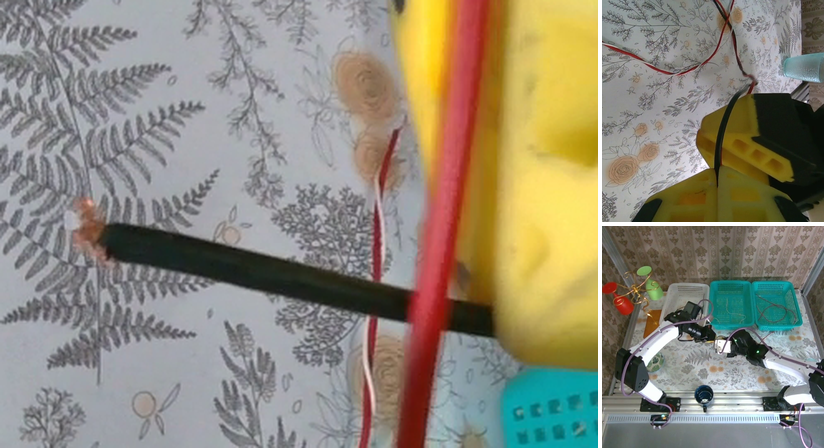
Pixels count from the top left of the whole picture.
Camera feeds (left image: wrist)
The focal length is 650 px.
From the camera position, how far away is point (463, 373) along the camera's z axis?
29.5 centimetres

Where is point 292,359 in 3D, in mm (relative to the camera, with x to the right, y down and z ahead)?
(-2, 54, 256)

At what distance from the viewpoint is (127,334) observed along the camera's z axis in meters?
0.23

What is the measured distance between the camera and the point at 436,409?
11.05 inches

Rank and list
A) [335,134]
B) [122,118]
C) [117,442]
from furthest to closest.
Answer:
[335,134], [122,118], [117,442]

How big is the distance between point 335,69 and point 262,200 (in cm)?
8.7

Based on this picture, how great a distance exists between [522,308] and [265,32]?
278 millimetres

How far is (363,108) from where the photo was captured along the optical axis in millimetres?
325

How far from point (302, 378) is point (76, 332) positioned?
0.08 meters

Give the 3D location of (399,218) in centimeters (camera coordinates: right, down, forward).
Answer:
(4.9, -0.2, 31.0)

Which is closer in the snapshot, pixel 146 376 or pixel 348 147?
pixel 146 376

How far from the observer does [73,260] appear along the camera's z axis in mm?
232

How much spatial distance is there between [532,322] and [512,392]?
0.25 m

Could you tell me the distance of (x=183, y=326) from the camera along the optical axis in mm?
241

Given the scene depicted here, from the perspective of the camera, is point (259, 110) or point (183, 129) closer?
point (183, 129)

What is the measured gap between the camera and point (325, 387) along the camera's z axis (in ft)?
0.85

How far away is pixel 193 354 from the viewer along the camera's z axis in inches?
9.39
